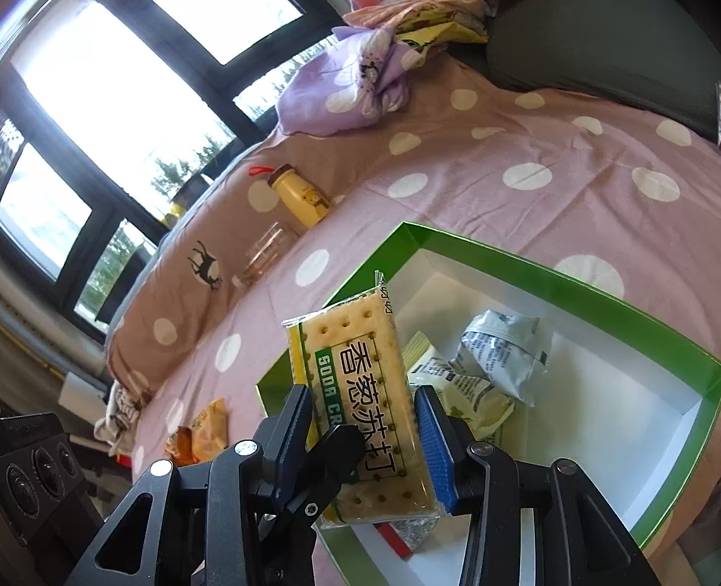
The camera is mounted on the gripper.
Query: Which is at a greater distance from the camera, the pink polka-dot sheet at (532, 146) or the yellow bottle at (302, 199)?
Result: The yellow bottle.
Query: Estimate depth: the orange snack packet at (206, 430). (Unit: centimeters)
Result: 31.8 centimeters.
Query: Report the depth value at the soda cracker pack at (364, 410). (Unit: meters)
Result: 0.111 meters.
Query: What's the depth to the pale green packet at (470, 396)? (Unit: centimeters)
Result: 14.2 centimeters.
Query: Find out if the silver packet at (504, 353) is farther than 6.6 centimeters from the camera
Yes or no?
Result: Yes.
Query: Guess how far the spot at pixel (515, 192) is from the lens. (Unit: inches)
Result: 11.7 inches.
